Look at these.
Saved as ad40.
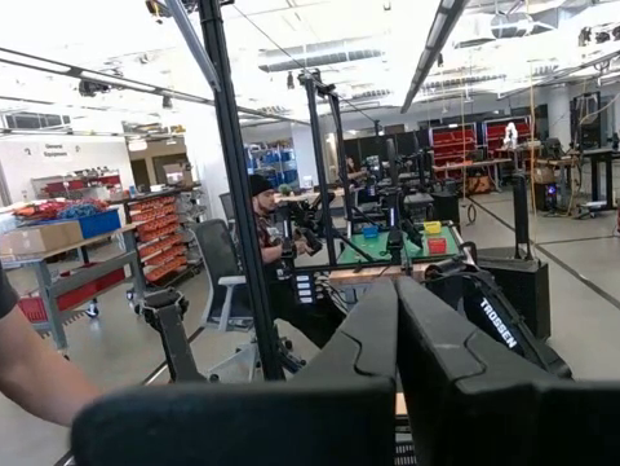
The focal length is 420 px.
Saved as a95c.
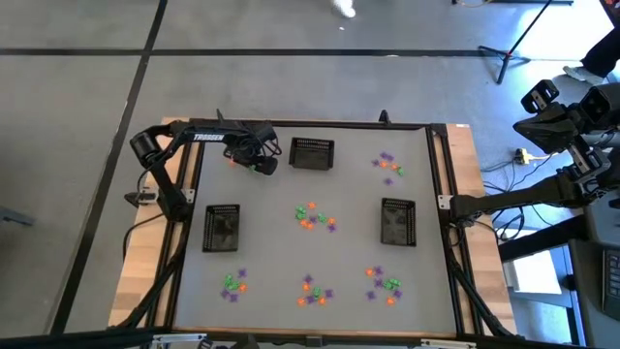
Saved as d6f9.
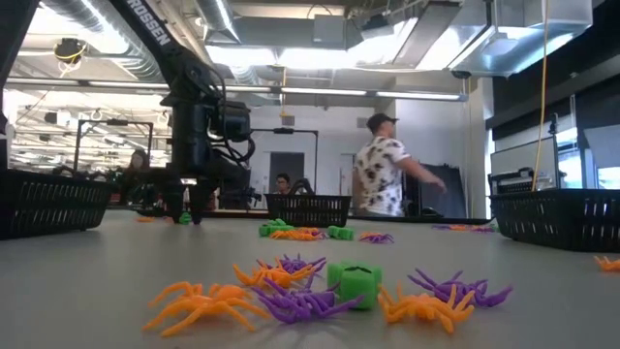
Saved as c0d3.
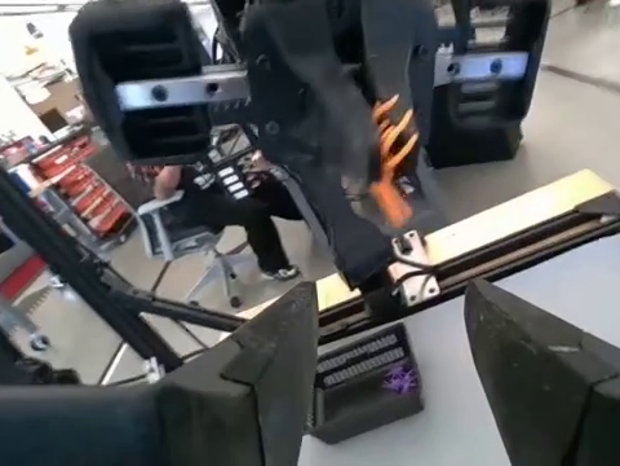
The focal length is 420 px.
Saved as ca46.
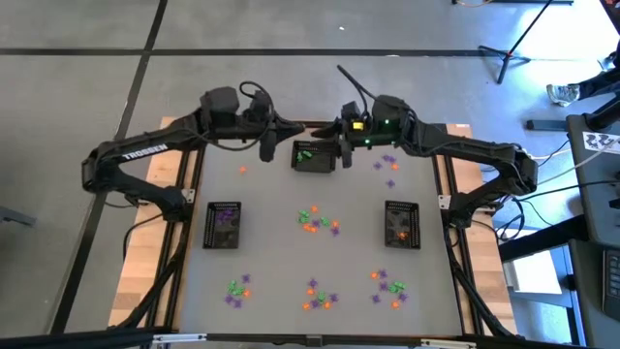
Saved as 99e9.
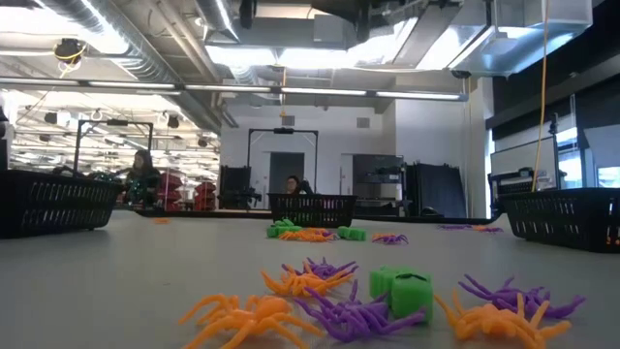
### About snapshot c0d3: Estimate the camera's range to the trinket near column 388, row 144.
~13cm

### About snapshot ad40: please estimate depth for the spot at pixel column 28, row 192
~500cm

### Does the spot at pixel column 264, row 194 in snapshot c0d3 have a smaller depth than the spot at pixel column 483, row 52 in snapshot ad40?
yes

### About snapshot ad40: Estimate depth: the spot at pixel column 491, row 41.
~463cm

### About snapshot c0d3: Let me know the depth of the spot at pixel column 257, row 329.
~8cm

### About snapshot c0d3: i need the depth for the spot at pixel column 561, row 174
~216cm

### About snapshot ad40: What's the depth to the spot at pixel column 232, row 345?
~345cm

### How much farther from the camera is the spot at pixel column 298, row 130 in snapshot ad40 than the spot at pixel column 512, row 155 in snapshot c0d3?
289cm

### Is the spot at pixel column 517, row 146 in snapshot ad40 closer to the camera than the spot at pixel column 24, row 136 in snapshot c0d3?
no

